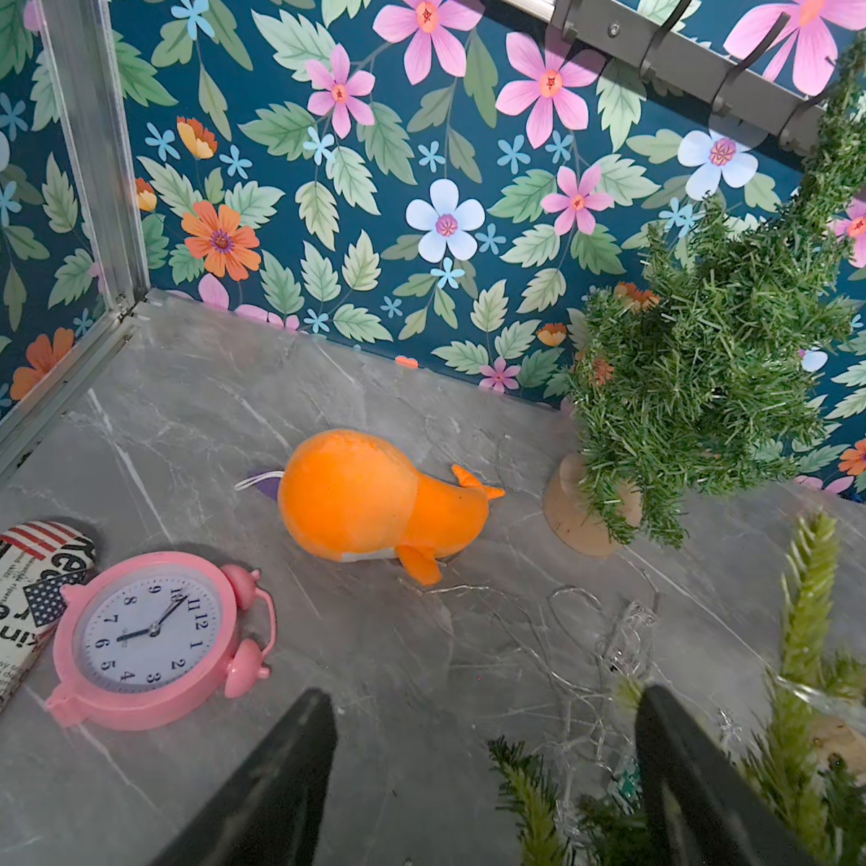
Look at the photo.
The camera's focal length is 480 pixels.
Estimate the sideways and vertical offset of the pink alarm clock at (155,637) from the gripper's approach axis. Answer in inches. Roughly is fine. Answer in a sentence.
The alignment correction needed for the pink alarm clock at (155,637) in the gripper's own frame is 9 inches to the left and 7 inches down.

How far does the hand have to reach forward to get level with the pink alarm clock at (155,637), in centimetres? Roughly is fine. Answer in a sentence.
In the pointing direction, the distance still to close between the jaws and the pink alarm clock at (155,637) is 17 centimetres.

